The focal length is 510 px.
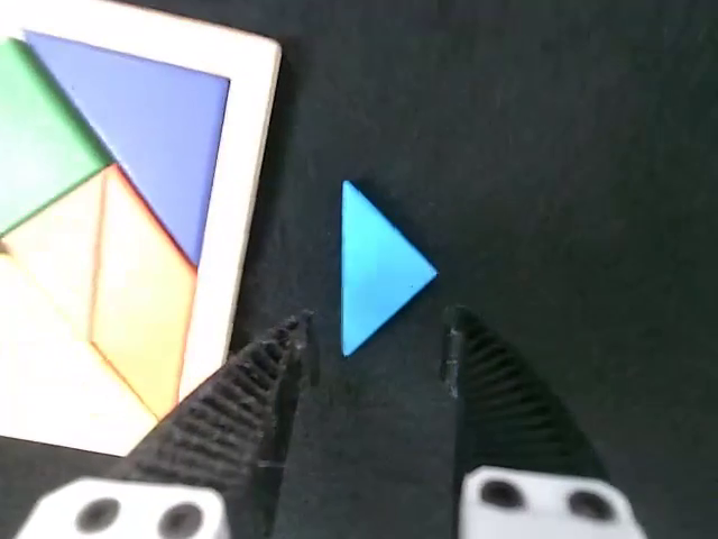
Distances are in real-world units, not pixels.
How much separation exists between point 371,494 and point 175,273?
9.5 centimetres

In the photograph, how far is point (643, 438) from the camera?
16.2 centimetres

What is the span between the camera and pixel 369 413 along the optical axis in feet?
0.514

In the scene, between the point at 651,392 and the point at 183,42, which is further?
the point at 651,392

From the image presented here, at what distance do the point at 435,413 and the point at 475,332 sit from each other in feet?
0.167

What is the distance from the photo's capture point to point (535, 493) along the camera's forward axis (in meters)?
0.077

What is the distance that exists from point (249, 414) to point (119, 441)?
3.12 inches

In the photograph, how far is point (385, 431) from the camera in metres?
0.159

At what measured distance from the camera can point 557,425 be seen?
3.61 inches

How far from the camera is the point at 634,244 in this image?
0.475 feet

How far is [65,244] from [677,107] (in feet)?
0.541

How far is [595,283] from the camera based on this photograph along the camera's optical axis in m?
0.148

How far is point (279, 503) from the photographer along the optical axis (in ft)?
0.542

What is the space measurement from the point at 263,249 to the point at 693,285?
0.125 m

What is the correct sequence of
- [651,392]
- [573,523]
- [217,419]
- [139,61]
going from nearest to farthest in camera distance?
[573,523]
[217,419]
[139,61]
[651,392]

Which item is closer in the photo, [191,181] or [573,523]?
[573,523]

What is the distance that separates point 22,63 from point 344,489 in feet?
0.488

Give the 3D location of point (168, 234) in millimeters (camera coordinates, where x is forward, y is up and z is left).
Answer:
(133, 7, 48)

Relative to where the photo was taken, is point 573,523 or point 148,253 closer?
point 573,523

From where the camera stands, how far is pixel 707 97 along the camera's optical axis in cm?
13.5

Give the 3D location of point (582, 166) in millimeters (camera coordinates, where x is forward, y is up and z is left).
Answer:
(139, 26, -62)

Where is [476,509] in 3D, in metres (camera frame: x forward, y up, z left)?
(0.073, -0.036, -0.018)

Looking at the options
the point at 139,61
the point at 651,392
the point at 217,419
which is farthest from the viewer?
the point at 651,392
